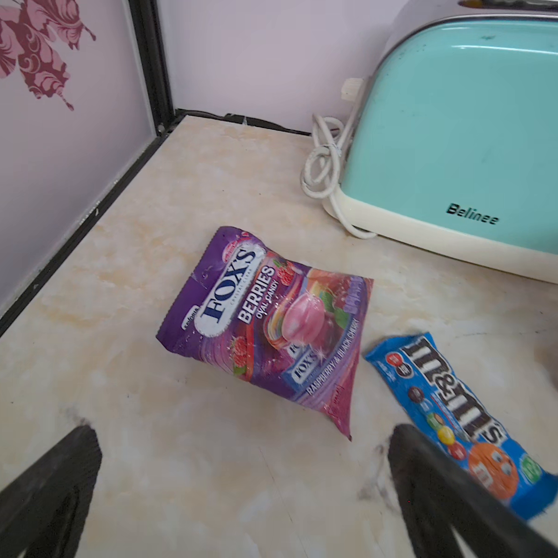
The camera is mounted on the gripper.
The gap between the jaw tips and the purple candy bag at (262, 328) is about 0.156 m.
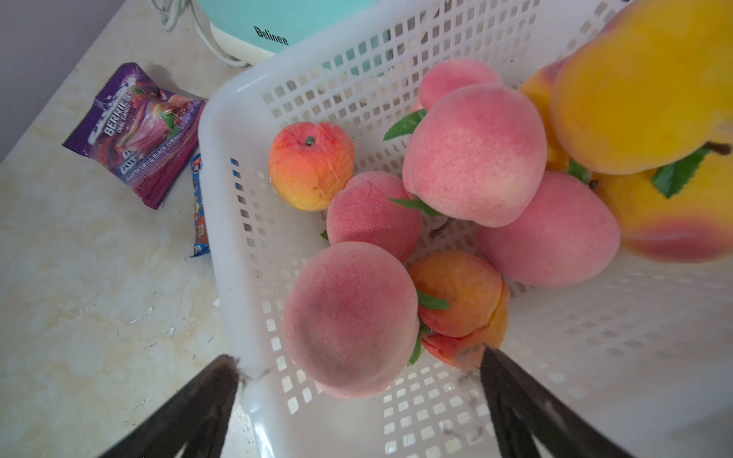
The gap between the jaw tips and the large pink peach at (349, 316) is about 0.028 m.
